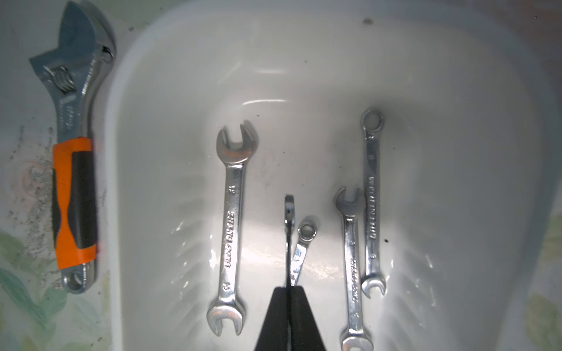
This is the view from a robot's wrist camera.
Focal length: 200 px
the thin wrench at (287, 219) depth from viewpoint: 0.14 meters
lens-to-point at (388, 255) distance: 0.14 meters
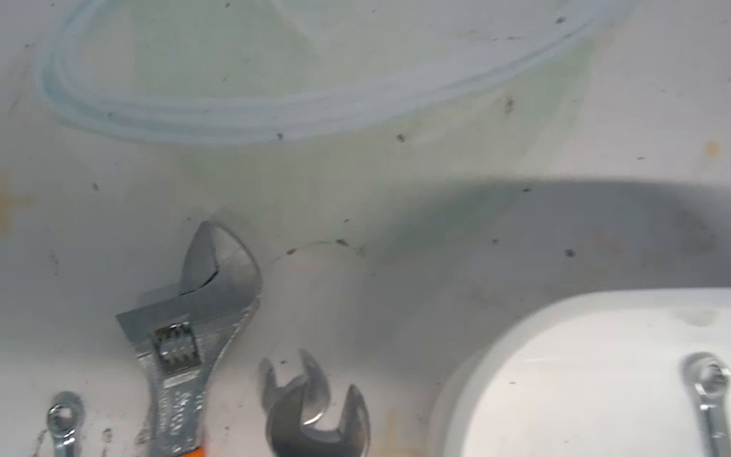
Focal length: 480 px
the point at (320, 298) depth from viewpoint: 0.19 meters
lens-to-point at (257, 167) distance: 0.20 meters
